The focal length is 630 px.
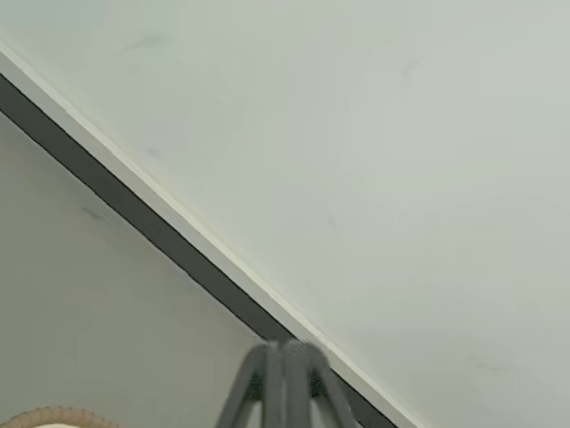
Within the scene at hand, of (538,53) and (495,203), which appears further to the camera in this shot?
(495,203)

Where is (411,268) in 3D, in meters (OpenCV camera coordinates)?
(0.154, 0.068, 0.766)

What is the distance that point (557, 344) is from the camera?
78.1cm

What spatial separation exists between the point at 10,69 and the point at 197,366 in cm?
39.7

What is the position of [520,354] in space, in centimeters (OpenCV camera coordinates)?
(30.8, 18.3, 80.0)

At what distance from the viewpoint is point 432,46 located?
2.099 feet

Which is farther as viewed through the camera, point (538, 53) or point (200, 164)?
point (200, 164)

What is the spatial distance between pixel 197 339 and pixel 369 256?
237mm

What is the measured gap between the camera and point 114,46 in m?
0.693

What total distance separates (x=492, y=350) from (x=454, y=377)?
0.225 ft

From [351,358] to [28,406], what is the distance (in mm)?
446

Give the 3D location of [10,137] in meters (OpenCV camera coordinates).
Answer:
(-0.319, -0.088, 0.738)

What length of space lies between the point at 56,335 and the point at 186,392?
16.7 centimetres

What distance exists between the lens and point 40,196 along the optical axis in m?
0.719

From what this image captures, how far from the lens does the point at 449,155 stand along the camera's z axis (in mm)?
690

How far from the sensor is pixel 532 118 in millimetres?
655

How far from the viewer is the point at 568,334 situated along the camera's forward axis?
770 mm

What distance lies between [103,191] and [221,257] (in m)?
0.166

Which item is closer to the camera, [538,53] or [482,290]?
[538,53]

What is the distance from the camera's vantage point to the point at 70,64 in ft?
2.333

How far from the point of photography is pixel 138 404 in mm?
640
